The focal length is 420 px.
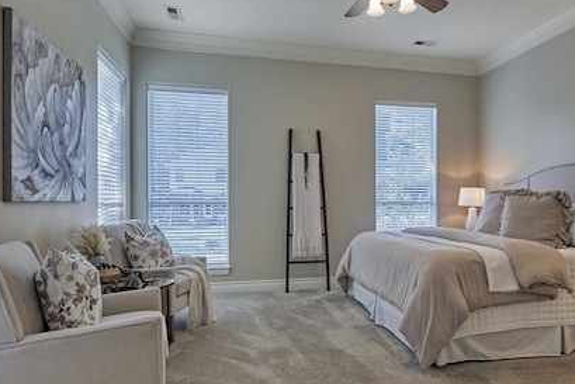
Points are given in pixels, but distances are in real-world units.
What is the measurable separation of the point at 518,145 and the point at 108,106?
14.3 feet

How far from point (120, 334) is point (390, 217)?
13.1 feet

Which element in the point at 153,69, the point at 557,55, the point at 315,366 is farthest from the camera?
the point at 153,69

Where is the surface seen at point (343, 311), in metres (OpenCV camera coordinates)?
(0.55, 1.14, 3.95)

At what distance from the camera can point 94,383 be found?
1.82m

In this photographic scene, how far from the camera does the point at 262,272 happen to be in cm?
496

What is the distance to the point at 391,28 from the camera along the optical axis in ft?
14.3

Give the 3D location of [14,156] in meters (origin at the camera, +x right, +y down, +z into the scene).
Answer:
(-1.36, -0.17, 2.34)

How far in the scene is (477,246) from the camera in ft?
9.30

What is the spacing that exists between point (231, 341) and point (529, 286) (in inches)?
85.0

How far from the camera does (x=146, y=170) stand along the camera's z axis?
4849mm

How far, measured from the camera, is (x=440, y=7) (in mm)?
2963

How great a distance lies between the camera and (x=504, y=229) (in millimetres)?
3410

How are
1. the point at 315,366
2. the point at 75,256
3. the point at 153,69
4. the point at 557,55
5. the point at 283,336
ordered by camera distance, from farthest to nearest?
the point at 153,69 → the point at 557,55 → the point at 283,336 → the point at 315,366 → the point at 75,256

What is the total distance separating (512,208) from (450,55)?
2526mm

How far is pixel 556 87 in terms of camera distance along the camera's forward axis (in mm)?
4049

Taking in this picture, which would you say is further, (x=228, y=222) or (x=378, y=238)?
(x=228, y=222)

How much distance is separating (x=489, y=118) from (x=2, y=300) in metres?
5.19

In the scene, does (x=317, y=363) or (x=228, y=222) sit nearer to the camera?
(x=317, y=363)

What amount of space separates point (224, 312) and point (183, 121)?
219 centimetres

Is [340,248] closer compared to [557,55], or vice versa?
[557,55]

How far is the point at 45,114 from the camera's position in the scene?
8.82 feet

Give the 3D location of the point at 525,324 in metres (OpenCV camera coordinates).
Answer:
(1.58, 0.88, 2.62)
